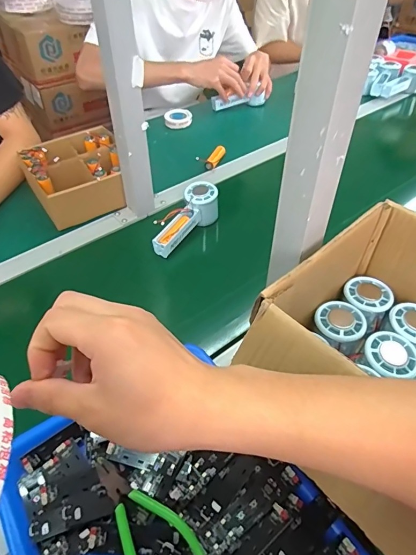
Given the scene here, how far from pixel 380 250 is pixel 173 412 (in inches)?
14.19

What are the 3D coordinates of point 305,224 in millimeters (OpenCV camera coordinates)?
(93, -51, 373)

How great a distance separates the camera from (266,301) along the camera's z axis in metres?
0.34

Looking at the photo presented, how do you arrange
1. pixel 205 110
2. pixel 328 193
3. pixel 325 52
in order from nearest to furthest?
pixel 325 52 < pixel 328 193 < pixel 205 110

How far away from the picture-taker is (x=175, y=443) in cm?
22.9

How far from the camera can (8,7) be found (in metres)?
1.34

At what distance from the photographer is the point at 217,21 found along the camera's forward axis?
1.20 m

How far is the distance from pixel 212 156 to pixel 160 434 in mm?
703

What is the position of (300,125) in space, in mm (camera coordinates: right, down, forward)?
(77, -127, 322)

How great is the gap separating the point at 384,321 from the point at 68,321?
0.39m

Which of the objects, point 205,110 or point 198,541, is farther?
point 205,110

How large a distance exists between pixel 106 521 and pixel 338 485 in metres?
0.21

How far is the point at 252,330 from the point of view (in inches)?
13.84

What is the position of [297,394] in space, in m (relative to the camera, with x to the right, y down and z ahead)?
(0.052, 0.068, 0.232)

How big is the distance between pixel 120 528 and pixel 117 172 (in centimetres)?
52.3

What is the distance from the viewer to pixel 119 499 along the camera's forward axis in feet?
1.20

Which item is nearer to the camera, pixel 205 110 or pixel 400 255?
pixel 400 255

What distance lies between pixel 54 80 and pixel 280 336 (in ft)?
4.55

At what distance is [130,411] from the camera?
0.22 metres

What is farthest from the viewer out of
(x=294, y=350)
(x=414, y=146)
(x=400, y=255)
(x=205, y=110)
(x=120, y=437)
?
(x=414, y=146)

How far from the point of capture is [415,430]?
0.21 metres

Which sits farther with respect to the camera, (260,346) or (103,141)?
(103,141)

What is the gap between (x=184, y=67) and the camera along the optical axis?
1.00 meters
